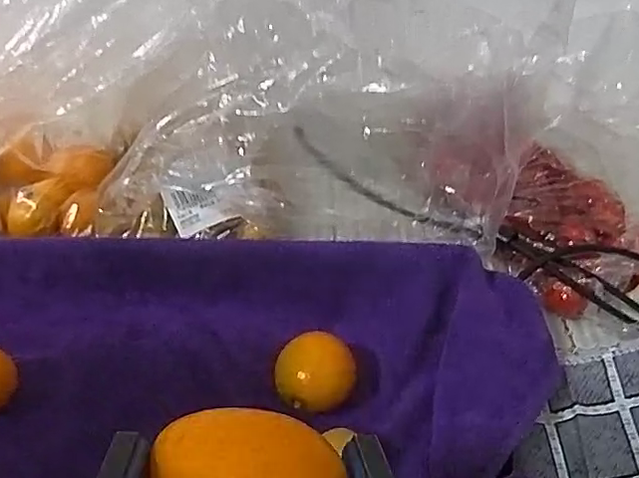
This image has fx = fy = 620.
Q1. To bring the small yellow fruit at <314, 374> to the purple terry towel at <121, 334>, is the motion to the right or to the left in the image?
[A] right
[B] left
A1. [B]

Q2. Would the small yellow fruit at <314, 374> be narrow enough to fit between fingers spread 0.06 m apart?
[A] No
[B] Yes
A2. [B]

